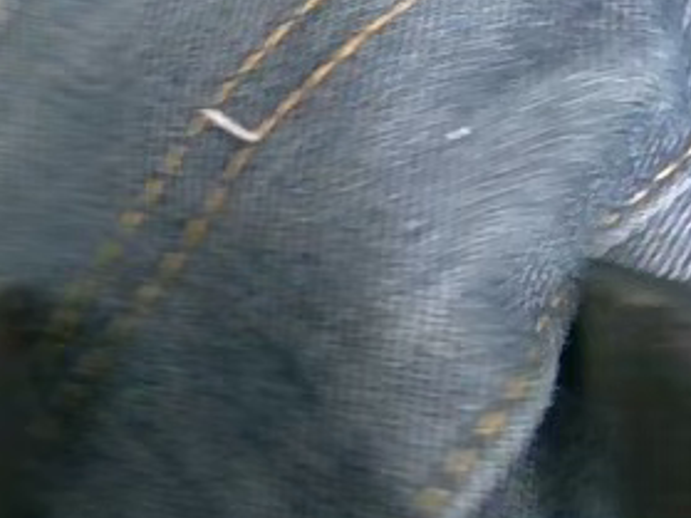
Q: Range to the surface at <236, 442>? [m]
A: approx. 0.095 m
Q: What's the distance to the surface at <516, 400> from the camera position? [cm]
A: approx. 9.5 cm
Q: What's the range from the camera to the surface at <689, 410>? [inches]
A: approx. 3.2 in
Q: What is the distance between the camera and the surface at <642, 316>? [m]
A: approx. 0.091 m
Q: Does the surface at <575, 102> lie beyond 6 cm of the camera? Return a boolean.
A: true
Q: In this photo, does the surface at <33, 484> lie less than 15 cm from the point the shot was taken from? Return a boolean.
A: true
